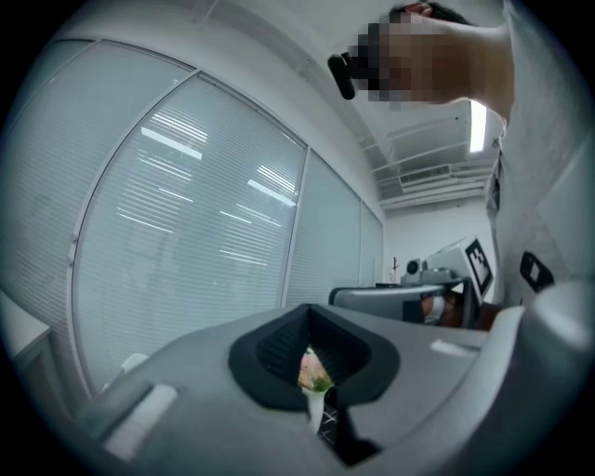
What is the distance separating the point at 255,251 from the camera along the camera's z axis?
78.1 cm

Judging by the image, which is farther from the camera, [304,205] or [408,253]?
[408,253]

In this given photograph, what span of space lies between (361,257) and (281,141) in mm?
1529

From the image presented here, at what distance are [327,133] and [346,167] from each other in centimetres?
49.0

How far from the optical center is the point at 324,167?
134.9 centimetres

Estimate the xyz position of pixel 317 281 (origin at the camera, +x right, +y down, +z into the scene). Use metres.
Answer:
(0.101, 0.363, 1.103)

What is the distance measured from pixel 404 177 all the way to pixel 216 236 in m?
3.158

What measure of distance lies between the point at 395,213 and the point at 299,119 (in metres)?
2.495

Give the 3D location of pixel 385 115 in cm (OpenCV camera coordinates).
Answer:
(113.7, -171.9, 144.9)

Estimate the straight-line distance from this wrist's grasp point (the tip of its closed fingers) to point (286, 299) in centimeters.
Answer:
86.4

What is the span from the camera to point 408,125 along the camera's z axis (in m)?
1.464

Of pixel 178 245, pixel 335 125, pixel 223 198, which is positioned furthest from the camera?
pixel 335 125

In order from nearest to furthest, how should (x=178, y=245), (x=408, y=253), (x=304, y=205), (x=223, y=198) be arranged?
(x=178, y=245)
(x=223, y=198)
(x=304, y=205)
(x=408, y=253)

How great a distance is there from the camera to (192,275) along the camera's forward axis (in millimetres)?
537

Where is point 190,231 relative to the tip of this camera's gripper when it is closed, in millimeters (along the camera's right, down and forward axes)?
(-546, -75, 438)

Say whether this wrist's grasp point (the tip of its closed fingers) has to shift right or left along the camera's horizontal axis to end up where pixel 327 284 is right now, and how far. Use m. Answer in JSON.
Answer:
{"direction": "right", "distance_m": 0.191}

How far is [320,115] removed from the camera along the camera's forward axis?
1.414m

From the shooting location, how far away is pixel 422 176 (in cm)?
211.6

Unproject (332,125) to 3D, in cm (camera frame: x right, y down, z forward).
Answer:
(36.6, -149.1, 157.8)

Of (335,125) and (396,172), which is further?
(396,172)

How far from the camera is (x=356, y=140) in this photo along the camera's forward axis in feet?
6.784

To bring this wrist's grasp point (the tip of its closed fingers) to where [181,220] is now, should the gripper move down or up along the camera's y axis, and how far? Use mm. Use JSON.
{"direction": "up", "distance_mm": 127}

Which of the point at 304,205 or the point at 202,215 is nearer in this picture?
the point at 202,215

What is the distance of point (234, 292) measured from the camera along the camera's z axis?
0.670m

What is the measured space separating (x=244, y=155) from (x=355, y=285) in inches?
64.87

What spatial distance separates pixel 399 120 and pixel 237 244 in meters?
2.557

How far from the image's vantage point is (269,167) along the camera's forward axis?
89.2 cm
